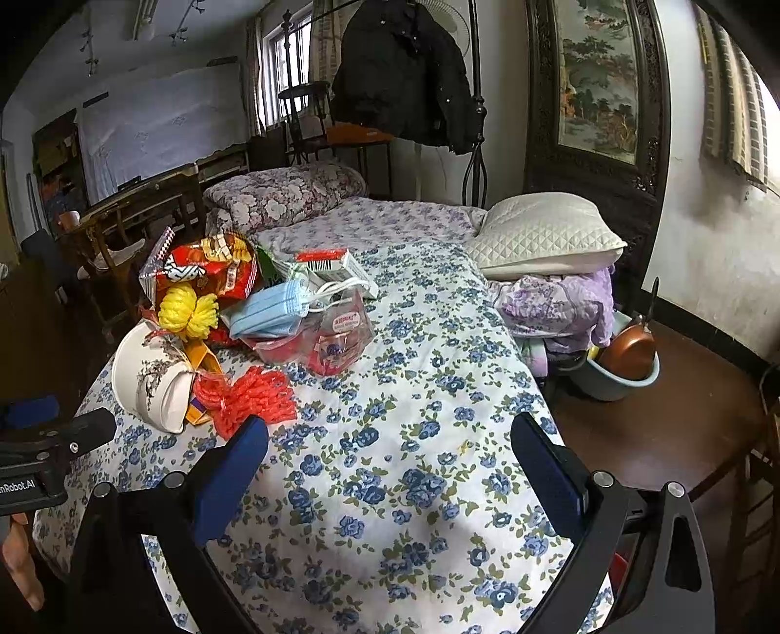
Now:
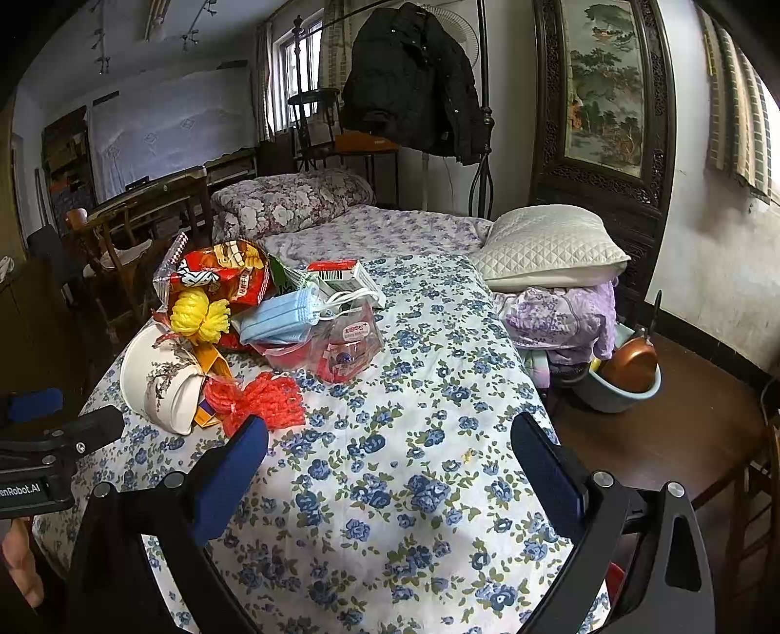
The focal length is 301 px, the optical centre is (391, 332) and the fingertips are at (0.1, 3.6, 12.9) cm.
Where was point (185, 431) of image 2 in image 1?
[177, 429]
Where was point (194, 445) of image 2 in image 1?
[186, 443]
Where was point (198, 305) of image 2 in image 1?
[185, 300]
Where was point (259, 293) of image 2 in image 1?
[246, 286]
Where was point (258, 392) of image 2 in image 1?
[247, 387]
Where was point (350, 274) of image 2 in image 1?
[339, 263]
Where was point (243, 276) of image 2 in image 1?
[231, 269]
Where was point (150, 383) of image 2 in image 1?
[141, 381]
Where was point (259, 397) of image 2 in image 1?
[248, 392]
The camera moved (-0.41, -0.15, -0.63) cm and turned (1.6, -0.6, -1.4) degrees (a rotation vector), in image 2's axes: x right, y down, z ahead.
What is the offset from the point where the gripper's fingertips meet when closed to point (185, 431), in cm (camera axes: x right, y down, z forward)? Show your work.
In image 1: (177, 429)
Lens distortion: too large to triangulate
Depth ≈ 19.0 cm
Right of the camera ≈ -16.4 cm
Down from the camera ≈ 7.9 cm
Offset = (right, down, depth) − fingertips = (-16.4, 7.9, 19.0) − (0.1, 3.6, 12.9) = (-16.5, 4.3, 6.1) cm
Between the fingers? no
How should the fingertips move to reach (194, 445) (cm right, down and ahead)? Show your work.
In image 1: (186, 443)
Lens distortion: too large to triangulate
Depth ≈ 19.1 cm
Right of the camera ≈ -15.7 cm
Down from the camera ≈ 9.0 cm
Offset = (right, down, depth) − fingertips = (-15.7, 9.0, 19.1) − (0.1, 3.6, 12.9) = (-15.8, 5.4, 6.2) cm
Between the fingers? no
